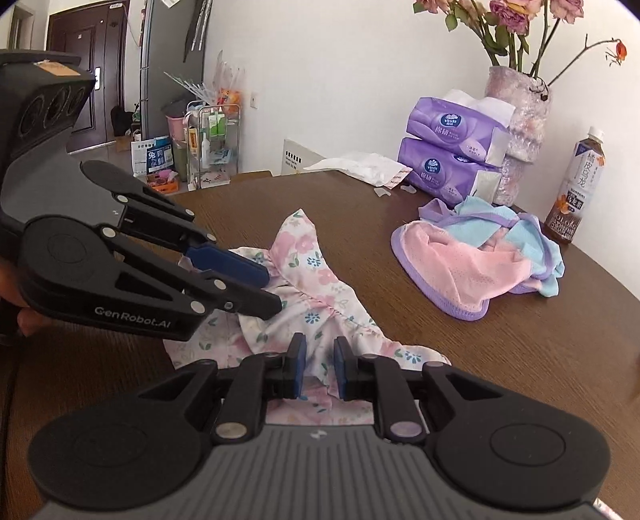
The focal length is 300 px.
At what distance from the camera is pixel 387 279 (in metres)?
0.240

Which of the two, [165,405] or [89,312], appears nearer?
[165,405]

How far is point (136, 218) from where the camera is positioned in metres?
0.147

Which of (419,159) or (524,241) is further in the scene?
(419,159)

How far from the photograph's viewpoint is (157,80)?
6.002 feet

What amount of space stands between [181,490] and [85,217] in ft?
0.412

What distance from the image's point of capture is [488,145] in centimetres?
32.1

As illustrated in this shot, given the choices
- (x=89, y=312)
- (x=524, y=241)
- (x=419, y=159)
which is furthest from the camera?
(x=419, y=159)

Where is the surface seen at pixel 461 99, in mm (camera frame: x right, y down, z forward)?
(224, -272, 377)

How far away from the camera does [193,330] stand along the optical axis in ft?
0.404

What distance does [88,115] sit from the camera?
2.636 m

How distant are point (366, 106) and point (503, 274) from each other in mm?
724

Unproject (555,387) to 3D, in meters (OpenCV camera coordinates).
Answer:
(0.179, 0.088, 0.162)

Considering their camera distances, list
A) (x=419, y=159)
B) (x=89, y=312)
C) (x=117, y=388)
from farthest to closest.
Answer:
(x=419, y=159)
(x=117, y=388)
(x=89, y=312)

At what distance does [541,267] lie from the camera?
0.243 metres

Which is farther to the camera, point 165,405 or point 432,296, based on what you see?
point 432,296

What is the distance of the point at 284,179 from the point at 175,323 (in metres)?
0.310

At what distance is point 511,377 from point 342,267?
0.526 ft

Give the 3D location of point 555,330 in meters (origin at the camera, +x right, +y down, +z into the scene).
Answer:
(0.222, 0.056, 0.213)

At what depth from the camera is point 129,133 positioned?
2.731 m

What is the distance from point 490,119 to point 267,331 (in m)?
0.389

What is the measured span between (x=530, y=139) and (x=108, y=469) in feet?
1.846

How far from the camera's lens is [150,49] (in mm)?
1615
